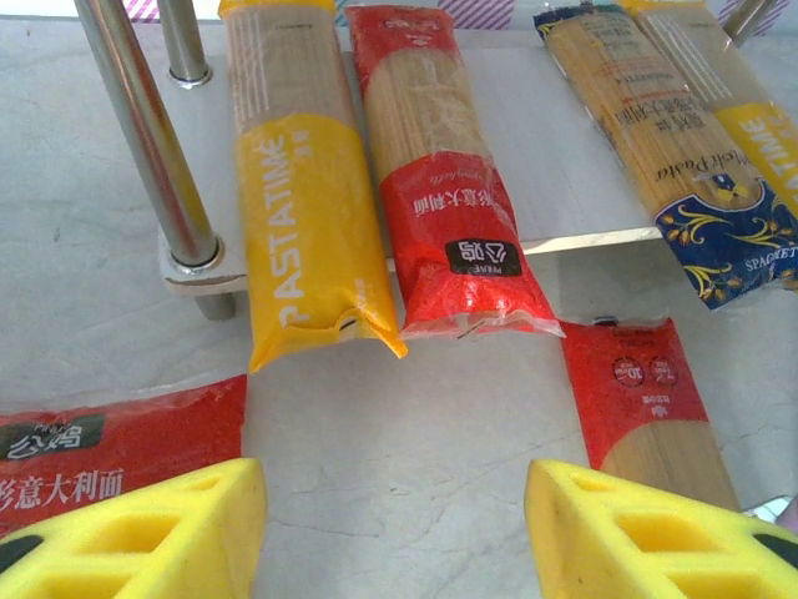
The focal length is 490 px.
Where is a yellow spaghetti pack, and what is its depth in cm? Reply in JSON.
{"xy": [319, 290], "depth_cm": 23.3}
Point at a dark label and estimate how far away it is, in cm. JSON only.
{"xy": [471, 256], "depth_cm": 24.6}
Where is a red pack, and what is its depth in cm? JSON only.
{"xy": [72, 458], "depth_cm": 23.4}
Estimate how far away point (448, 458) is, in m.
0.300
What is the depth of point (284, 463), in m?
0.287
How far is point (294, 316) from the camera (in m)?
0.232
